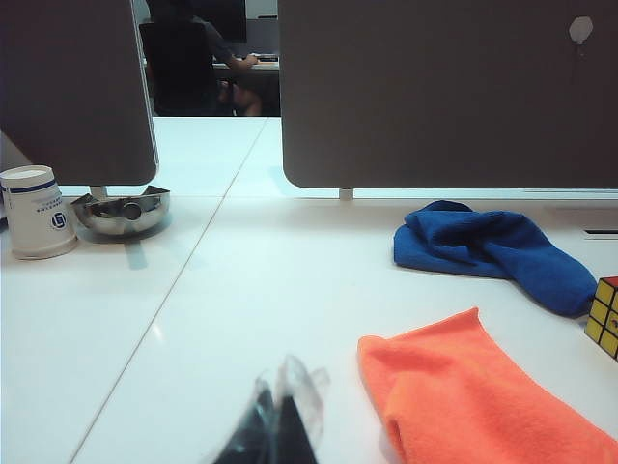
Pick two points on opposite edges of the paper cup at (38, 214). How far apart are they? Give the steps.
True size: about 11.2 cm
Endpoints: (31, 166), (46, 258)
Apparent size = sqrt((46 - 31)^2 + (258 - 166)^2) = 93 px
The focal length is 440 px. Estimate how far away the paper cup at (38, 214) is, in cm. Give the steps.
Depth = focal length * true size / apparent size = 440 * 11.2 / 93 = 53.0 cm
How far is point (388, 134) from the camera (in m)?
0.660
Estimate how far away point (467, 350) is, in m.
0.366
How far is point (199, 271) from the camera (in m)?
0.500
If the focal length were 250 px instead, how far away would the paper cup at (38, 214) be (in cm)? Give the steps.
Depth = focal length * true size / apparent size = 250 * 11.2 / 93 = 30.1 cm
